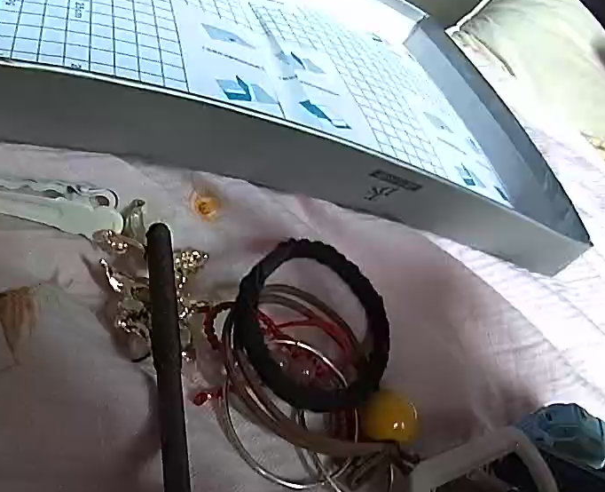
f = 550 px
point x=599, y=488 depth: 0.165m.
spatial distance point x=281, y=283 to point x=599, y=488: 0.138m.
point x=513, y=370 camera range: 0.223m.
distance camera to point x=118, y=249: 0.148m.
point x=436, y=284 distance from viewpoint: 0.222m.
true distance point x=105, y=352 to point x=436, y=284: 0.142m.
